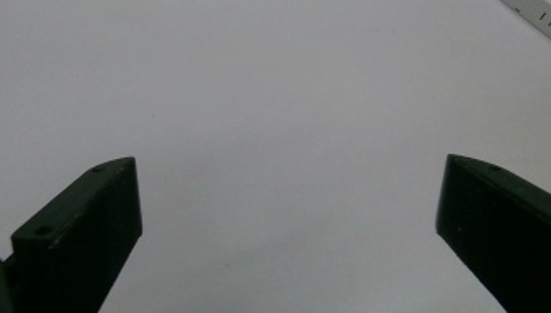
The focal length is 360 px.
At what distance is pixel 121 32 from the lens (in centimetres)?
26.0

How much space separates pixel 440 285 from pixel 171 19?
0.261 m

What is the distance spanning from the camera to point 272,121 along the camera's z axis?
224 mm

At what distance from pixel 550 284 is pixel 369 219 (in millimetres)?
118

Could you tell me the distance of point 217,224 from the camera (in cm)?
16.9

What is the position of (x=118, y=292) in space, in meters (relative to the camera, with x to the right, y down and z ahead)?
(-0.063, 0.055, 0.140)

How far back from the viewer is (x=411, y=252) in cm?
17.8

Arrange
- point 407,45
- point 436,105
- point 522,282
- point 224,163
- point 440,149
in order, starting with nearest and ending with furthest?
point 522,282 < point 224,163 < point 440,149 < point 436,105 < point 407,45

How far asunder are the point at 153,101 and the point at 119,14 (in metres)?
0.112

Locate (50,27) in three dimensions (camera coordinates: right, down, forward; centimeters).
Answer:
(-16.6, -9.5, 25.1)

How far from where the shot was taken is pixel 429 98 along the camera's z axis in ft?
0.886

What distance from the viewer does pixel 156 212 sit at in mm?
167

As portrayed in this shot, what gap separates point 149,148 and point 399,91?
0.597ft

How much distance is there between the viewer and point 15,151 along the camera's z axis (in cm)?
17.5

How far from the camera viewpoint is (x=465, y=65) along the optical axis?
12.27 inches

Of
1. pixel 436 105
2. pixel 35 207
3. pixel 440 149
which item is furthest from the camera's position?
pixel 436 105

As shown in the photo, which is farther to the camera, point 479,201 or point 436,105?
point 436,105

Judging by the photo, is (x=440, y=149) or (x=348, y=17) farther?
(x=348, y=17)

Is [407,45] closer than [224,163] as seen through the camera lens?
No

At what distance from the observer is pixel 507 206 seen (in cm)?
7.9

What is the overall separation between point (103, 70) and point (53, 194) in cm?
10.0

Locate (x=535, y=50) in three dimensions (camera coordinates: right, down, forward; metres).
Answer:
(0.244, -0.100, 0.353)

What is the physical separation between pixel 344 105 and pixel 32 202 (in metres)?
0.191
